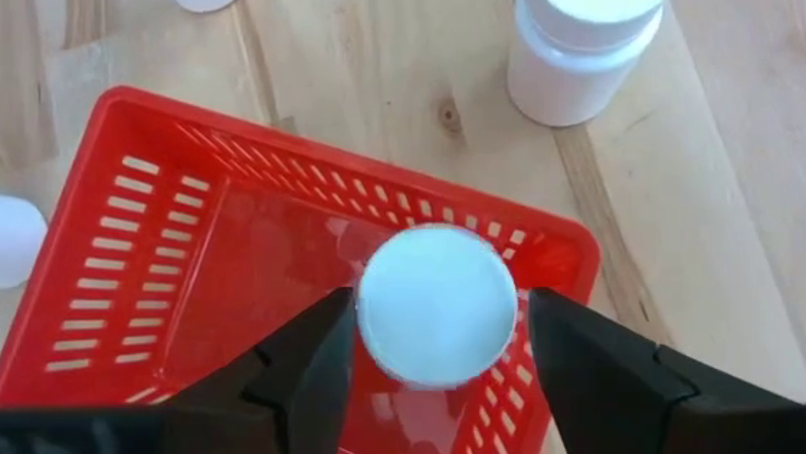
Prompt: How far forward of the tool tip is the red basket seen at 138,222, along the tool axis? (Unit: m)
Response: The red basket seen at 138,222: 0.058 meters.

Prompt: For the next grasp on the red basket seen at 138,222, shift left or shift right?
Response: It's left for the red basket seen at 138,222.

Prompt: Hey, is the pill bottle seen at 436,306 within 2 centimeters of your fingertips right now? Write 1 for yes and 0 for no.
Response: 1

